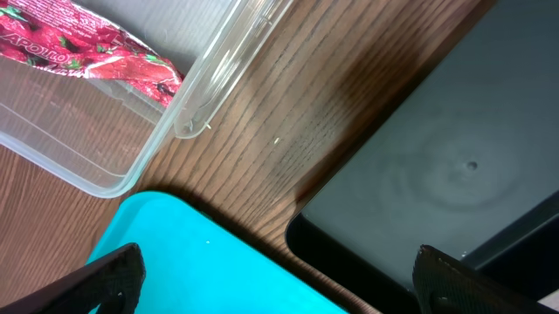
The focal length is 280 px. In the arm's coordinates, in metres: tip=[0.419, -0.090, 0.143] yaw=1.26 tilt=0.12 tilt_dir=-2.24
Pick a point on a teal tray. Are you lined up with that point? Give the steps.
Teal tray: pixel (210, 276)
Going straight down, the gripper lands at: (297, 130)
Gap right in the image ≈ -0.088 m
Gap up in the image ≈ -0.167 m
Image right, in the arm's axes = (cos(yaw), sin(yaw)) = (cos(1.26), sin(1.26)) = (0.306, 0.952)
Image up, in the arm's axes = (-sin(yaw), cos(yaw)) = (-0.952, 0.306)
Move = gap right × image right + gap up × image up = -0.088 × (0.306, 0.952) + (-0.167) × (-0.952, 0.306) = (0.132, -0.135) m
Goal = tip + move = (0.419, -0.090) + (0.132, -0.135) = (0.551, -0.225) m
Length of the move = √(0.132² + (-0.135)²) = 0.189 m
Lined up (within 0.02 m)? 0.189 ≥ 0.02, so no
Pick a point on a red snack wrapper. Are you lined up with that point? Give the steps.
Red snack wrapper: pixel (58, 38)
Going straight down, the gripper lands at: (297, 130)
Gap right in the image ≈ -0.162 m
Gap up in the image ≈ 0.069 m
Image right, in the arm's axes = (cos(yaw), sin(yaw)) = (cos(1.26), sin(1.26)) = (0.306, 0.952)
Image up, in the arm's axes = (-sin(yaw), cos(yaw)) = (-0.952, 0.306)
Move = gap right × image right + gap up × image up = -0.162 × (0.306, 0.952) + 0.069 × (-0.952, 0.306) = (-0.115, -0.133) m
Goal = tip + move = (0.419, -0.090) + (-0.115, -0.133) = (0.304, -0.223) m
Length of the move = √((-0.115)² + (-0.133)²) = 0.176 m
Lined up (within 0.02 m)? 0.176 ≥ 0.02, so no
